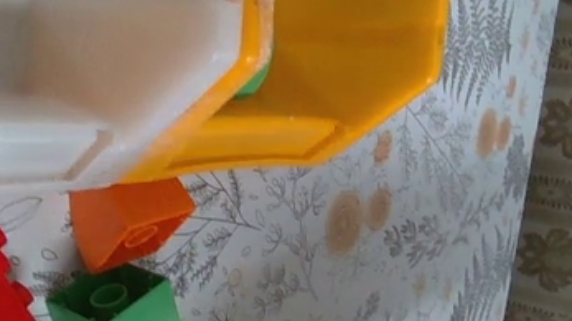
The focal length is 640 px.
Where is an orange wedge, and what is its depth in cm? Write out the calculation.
Position in the image: (131, 221)
Endpoints: (75, 233), (192, 214)
Size in pixels = √((192 - 75)² + (233 - 214)²) = 119 px
Physical size ≈ 4.1 cm
Depth = focal length · physical size / size in pixels = 640 · 4.1 / 119 = 22.1 cm
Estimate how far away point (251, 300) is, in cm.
31.8
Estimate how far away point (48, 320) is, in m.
0.227
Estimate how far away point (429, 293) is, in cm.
49.0
